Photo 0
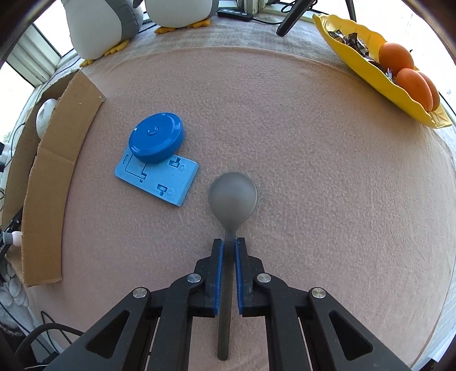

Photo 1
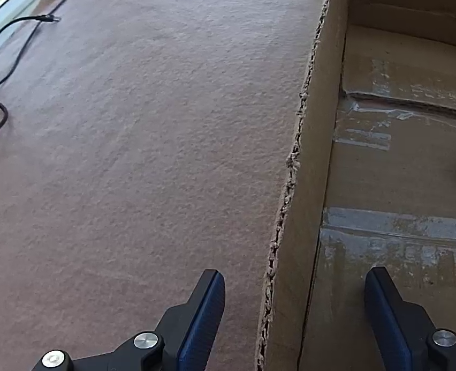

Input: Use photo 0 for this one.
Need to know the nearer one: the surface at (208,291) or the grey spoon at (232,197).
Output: surface at (208,291)
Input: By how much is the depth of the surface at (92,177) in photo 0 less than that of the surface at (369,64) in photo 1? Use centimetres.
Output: 3.4
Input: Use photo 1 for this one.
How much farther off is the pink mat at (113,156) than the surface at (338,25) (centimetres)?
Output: 2.8
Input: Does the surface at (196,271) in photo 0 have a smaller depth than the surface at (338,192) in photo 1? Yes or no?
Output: yes
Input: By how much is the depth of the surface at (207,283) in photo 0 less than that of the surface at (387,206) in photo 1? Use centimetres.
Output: 5.8
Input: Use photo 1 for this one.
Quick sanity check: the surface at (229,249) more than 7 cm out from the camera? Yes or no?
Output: yes
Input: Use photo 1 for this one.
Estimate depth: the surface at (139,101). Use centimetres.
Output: 20.4
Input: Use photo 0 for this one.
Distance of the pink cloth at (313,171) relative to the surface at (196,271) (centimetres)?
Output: 11.5
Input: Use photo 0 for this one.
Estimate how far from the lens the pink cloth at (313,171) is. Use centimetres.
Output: 13.2
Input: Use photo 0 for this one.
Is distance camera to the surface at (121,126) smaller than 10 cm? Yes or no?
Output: no
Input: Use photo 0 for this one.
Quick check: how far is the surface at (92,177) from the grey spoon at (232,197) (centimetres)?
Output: 15.2
